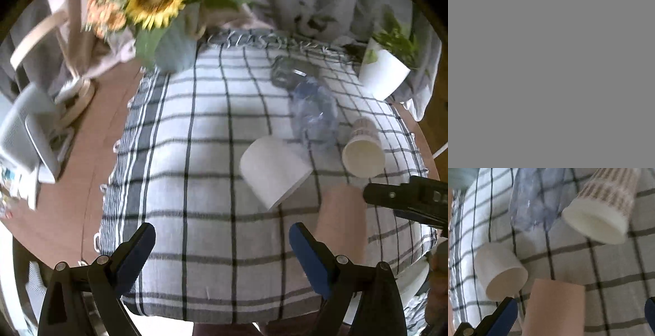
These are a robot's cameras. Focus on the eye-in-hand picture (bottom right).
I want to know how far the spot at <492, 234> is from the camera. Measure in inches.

11.5

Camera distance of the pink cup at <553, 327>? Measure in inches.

5.7

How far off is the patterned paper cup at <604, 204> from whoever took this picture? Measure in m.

0.133

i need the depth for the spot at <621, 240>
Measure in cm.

15.3

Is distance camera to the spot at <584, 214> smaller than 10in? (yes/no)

yes

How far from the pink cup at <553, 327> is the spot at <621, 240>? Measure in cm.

11.2

